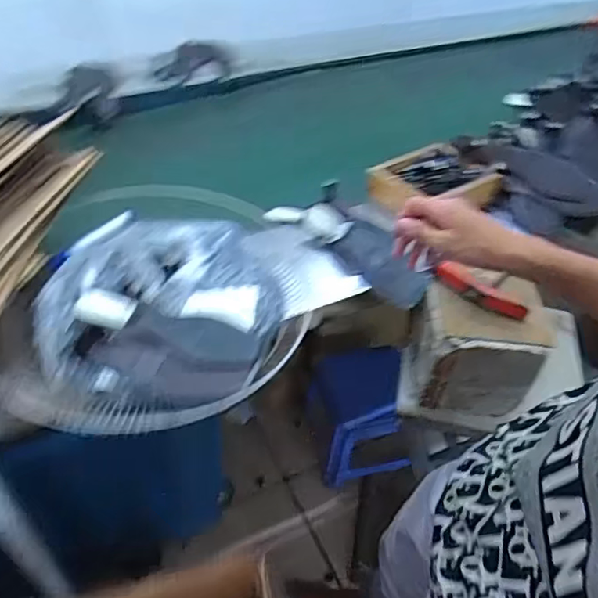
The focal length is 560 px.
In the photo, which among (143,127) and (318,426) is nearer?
(143,127)

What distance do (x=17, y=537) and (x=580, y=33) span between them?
6.681 feet

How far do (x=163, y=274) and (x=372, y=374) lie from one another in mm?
932

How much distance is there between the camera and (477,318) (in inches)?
29.96

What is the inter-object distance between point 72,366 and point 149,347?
0.093 meters

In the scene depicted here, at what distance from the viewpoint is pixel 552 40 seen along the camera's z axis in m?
1.763

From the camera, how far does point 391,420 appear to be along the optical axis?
1341mm

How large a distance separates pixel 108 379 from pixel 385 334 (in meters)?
1.054

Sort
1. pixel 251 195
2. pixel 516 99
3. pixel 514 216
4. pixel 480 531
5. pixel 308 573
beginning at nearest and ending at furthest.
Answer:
1. pixel 480 531
2. pixel 514 216
3. pixel 516 99
4. pixel 308 573
5. pixel 251 195

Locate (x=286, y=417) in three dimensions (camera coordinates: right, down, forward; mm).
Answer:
(-36, 331, 1561)

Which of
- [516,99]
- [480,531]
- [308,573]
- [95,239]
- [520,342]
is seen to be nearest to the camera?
[480,531]

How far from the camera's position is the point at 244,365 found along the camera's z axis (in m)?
0.638

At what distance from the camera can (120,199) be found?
0.868m

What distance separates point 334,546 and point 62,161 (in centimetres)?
105.2

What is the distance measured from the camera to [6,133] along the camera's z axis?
856 millimetres

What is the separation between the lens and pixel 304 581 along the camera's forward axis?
1.274 m

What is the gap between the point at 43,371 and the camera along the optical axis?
0.682m

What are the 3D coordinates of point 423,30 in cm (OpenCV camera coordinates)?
(40.3, -86.5, 180.7)

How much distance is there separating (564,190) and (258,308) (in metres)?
0.662

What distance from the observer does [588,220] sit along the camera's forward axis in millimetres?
1018

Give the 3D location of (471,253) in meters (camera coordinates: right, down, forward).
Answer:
(0.178, -0.047, 0.578)

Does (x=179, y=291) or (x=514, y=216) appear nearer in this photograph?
(x=179, y=291)

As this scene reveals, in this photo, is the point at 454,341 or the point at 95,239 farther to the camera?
the point at 95,239
